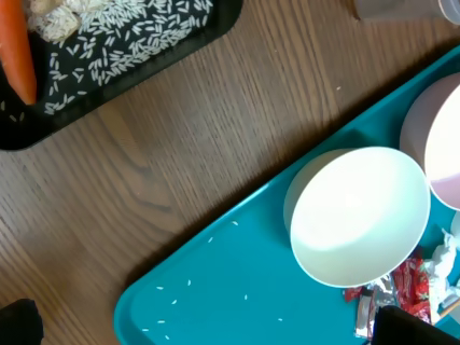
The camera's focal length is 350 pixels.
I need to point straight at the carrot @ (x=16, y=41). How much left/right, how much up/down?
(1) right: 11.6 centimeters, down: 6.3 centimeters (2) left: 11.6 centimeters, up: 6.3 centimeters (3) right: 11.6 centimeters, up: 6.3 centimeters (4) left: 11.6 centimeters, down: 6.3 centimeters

2

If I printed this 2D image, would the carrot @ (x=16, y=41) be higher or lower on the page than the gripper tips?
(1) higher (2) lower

1

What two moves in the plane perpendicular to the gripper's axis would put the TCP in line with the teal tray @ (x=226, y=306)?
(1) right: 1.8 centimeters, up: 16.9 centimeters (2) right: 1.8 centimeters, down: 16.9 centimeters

2

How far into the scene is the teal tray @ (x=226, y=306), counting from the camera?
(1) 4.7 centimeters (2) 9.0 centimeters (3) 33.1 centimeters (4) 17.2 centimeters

3

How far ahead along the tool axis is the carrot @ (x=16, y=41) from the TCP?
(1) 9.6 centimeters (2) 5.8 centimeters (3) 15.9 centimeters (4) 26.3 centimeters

3

